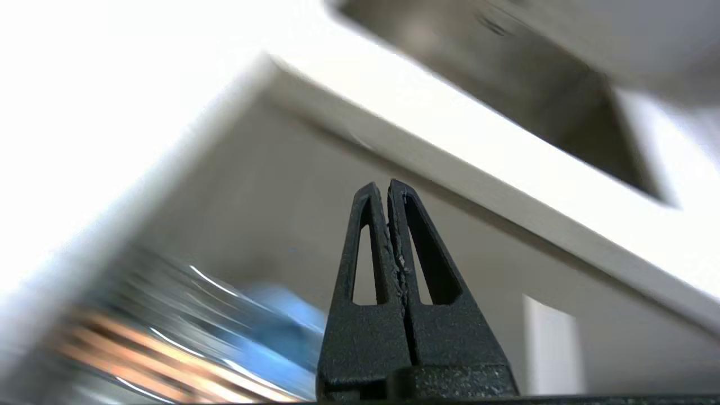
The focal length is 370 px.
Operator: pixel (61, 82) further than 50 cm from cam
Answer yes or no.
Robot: no
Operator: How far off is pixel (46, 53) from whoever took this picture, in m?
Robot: The camera is 0.245 m from pixel (46, 53).
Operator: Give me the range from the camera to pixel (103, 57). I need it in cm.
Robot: I'd estimate 25.8 cm.
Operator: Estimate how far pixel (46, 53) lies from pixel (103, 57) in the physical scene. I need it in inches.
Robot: Somewhere around 1.3 in.
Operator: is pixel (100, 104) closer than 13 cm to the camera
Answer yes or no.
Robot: no
